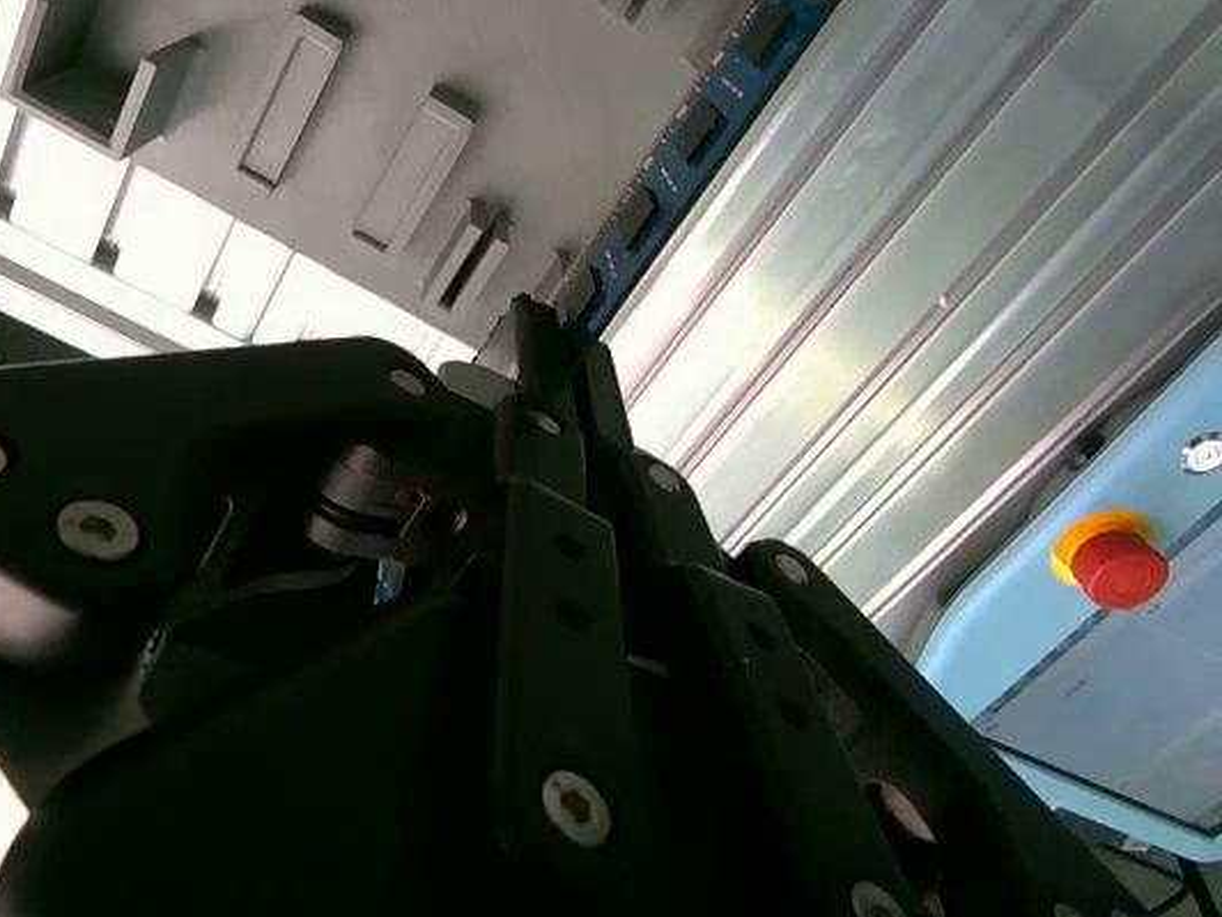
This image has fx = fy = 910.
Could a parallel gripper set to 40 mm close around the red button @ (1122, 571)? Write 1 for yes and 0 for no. 1
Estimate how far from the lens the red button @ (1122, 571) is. 328 mm
